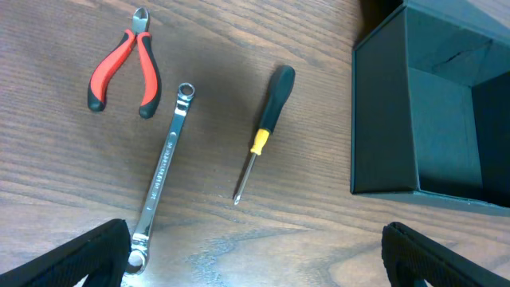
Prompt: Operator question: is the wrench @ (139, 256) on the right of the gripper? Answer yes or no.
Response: No

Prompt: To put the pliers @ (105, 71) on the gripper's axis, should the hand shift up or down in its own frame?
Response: Shift up.

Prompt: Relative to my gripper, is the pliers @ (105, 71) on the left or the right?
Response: Hmm, left.

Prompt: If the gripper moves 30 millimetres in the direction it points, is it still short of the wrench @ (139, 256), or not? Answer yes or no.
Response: Yes

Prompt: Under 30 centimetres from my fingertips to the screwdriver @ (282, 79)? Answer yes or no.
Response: Yes

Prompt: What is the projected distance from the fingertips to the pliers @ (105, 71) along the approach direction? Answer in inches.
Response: 6.1 inches more.

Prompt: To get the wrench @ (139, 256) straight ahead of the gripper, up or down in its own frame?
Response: It's down in the gripper's frame.

